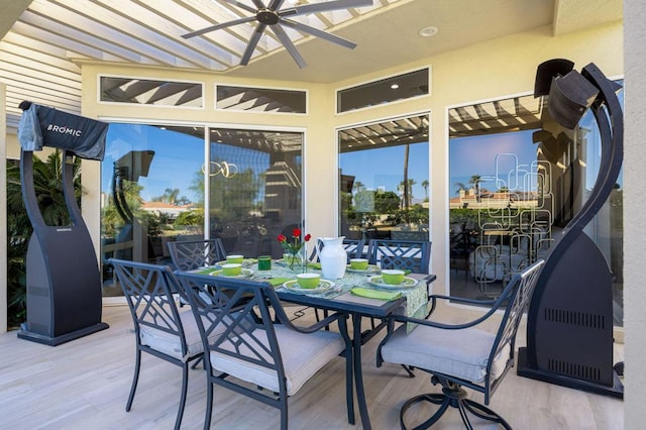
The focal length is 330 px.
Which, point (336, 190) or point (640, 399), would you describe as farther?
point (336, 190)

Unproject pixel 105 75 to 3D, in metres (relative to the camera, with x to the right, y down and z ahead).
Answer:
(-2.87, -1.84, 4.30)

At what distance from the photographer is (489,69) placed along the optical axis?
3.79m

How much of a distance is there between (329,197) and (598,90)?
11.2 ft

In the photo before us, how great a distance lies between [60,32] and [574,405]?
18.1 ft

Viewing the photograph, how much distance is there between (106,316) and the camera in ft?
12.6

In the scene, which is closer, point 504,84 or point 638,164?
point 638,164

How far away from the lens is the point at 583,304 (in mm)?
2240

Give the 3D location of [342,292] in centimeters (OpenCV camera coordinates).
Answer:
(12, 46, 196)

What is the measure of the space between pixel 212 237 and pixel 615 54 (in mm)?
5029

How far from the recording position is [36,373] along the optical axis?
250 centimetres

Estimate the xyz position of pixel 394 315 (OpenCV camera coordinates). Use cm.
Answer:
(40, 57, 186)

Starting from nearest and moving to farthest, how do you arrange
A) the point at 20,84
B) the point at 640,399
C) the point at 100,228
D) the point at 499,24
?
the point at 640,399 < the point at 499,24 < the point at 100,228 < the point at 20,84

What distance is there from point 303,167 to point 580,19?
3.51 metres

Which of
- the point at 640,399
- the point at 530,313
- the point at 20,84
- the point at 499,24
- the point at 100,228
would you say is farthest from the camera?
the point at 20,84

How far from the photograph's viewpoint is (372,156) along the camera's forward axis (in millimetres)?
4684

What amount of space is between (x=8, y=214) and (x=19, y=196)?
8.8 inches

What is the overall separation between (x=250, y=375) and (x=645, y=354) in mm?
1491

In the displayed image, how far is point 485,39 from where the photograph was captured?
12.3ft

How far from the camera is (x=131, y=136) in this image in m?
4.42

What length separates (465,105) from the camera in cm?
396

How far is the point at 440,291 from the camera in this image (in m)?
4.13

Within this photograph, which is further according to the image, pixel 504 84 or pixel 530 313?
pixel 504 84
